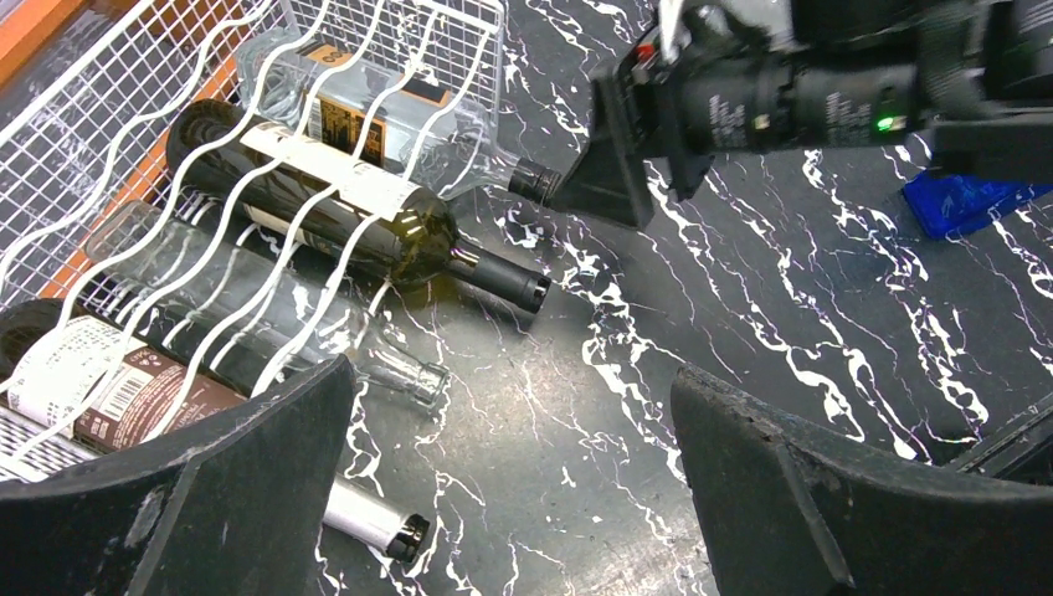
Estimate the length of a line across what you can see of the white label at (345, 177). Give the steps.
Physical span: about 12.3 cm
Edges: (244, 134), (404, 202)
Apparent span = sqrt((404 - 244)^2 + (202 - 134)^2) = 174 px
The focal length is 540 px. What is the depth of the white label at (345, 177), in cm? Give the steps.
Distance from the camera = focal length * physical span / apparent span = 540 * 12.3 / 174 = 38.2 cm
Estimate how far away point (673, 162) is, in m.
0.305
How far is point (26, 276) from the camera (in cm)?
36.5
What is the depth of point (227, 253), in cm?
37.3
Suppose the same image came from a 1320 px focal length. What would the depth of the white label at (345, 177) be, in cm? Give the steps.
Distance from the camera = focal length * physical span / apparent span = 1320 * 12.3 / 174 = 93.3 cm
